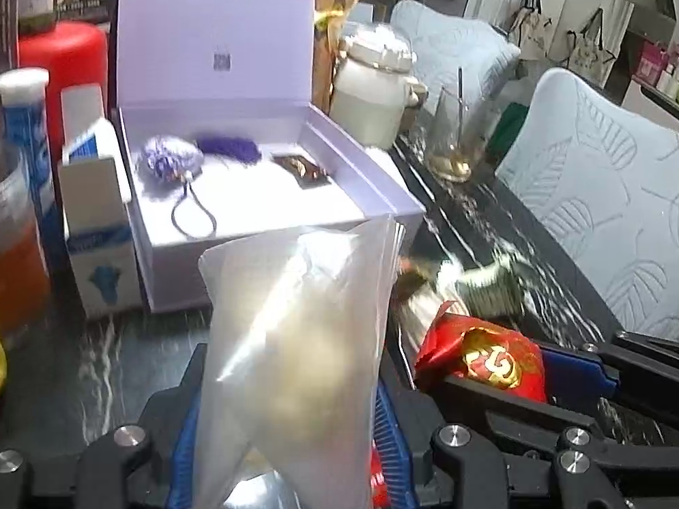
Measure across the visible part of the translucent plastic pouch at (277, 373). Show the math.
True span ≈ 4.2 cm
Edge pixels: (205, 367), (376, 382)
Apparent span = √((376 − 205)² + (382 − 367)²) = 172 px
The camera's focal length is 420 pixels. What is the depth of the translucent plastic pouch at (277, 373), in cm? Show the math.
Depth = focal length × true span / apparent span = 420 × 4.2 / 172 = 10.3 cm
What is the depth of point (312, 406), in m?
0.10
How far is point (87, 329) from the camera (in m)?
0.25
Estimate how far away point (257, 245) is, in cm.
12.2
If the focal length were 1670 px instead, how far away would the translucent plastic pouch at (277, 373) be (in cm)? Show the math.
Depth = focal length × true span / apparent span = 1670 × 4.2 / 172 = 40.8 cm
